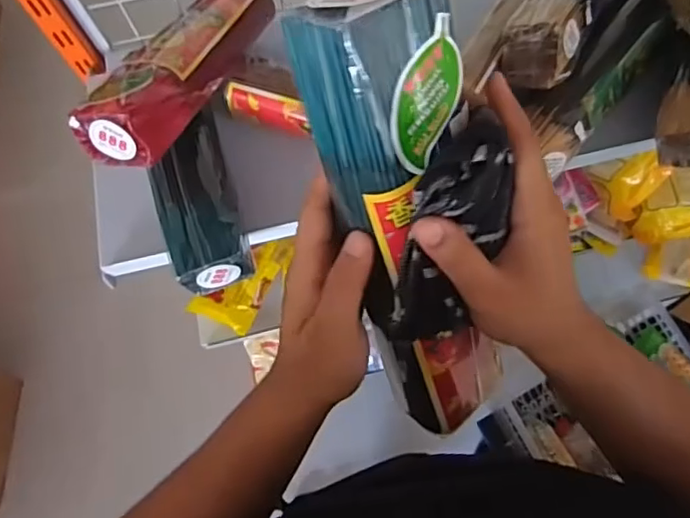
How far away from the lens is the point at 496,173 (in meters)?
0.266

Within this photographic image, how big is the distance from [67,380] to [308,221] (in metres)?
2.149

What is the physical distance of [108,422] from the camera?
5.588ft

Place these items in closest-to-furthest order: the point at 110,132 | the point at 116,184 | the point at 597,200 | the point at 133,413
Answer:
the point at 110,132, the point at 116,184, the point at 597,200, the point at 133,413

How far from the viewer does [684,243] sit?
1.279 m

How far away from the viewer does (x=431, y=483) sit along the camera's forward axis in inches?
19.17

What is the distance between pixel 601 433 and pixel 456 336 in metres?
0.120

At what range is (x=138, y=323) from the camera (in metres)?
1.636

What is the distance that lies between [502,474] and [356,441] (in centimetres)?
90.3

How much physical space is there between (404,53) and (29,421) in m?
2.313

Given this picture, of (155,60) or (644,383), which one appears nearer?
(644,383)

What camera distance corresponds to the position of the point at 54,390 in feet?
7.149

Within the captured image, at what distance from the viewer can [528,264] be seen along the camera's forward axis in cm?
28.3

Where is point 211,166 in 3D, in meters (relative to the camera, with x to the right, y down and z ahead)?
(-0.130, -0.093, 0.585)

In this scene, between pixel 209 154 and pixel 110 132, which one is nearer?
pixel 110 132

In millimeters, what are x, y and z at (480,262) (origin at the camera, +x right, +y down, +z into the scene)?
(68, 1, 281)

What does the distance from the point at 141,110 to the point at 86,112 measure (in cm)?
4.9

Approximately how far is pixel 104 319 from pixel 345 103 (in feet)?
5.171

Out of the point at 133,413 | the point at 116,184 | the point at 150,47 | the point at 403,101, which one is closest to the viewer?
the point at 403,101

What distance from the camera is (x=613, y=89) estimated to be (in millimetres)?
575

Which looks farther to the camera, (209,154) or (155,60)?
(209,154)

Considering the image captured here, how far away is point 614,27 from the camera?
0.616 metres

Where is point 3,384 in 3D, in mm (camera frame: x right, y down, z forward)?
(-727, 265, 1340)
